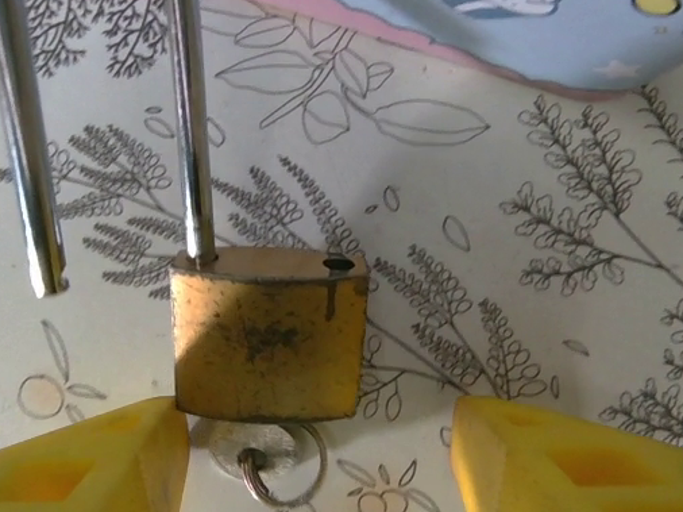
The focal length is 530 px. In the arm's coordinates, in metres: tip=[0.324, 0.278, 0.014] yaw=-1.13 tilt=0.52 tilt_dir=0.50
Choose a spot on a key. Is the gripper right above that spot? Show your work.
Key: pixel (266, 454)
Spot straight below the gripper: (322, 420)
Offset right in the image ~ -0.011 m
Offset up in the image ~ -0.006 m
Image right, in the arm's axes = (cos(yaw), sin(yaw)) = (cos(-1.13), sin(-1.13)) = (0.427, -0.904)
Image up, in the arm's axes = (-sin(yaw), cos(yaw)) = (0.904, 0.427)
Move = offset right * image right + offset up * image up = -0.011 * (0.427, -0.904) + (-0.006) * (0.904, 0.427) = (-0.010, 0.007) m
Target = tip + move = (0.324, 0.278) + (-0.010, 0.007) = (0.314, 0.285) m
Length of the move = sqrt((-0.010)**2 + 0.007**2) = 0.012 m
Lined up (within 0.02 m)? 0.012 < 0.02, so yes
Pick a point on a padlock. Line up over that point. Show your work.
Padlock: pixel (269, 335)
Spot straight below the gripper: (322, 420)
Offset right in the image ~ -0.008 m
Offset up in the image ~ 0.017 m
Image right, in the arm's axes = (cos(yaw), sin(yaw)) = (cos(-1.13), sin(-1.13)) = (0.427, -0.904)
Image up, in the arm's axes = (-sin(yaw), cos(yaw)) = (0.904, 0.427)
Move = offset right * image right + offset up * image up = -0.008 * (0.427, -0.904) + 0.017 * (0.904, 0.427) = (0.012, 0.014) m
Target = tip + move = (0.324, 0.278) + (0.012, 0.014) = (0.336, 0.292) m
Length of the move = sqrt(0.012**2 + 0.014**2) = 0.018 m
Lined up to begin with (within 0.02 m)? 0.018 < 0.02, so yes
